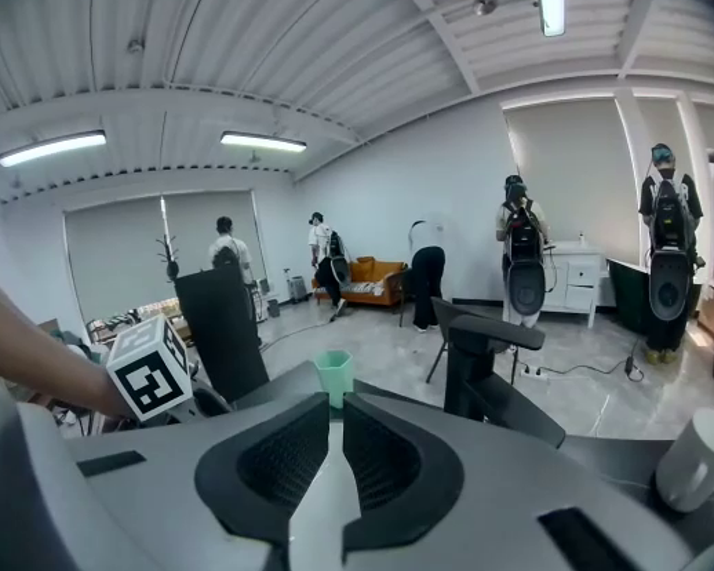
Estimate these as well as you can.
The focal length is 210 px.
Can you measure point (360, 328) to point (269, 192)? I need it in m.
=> 3.22 meters.
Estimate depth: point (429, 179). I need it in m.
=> 2.65 meters.
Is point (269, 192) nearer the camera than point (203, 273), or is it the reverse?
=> Point (203, 273).
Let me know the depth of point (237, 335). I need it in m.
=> 1.22 meters.
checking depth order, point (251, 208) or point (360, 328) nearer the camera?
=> Point (360, 328).
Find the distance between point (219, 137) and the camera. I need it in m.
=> 2.15 meters.
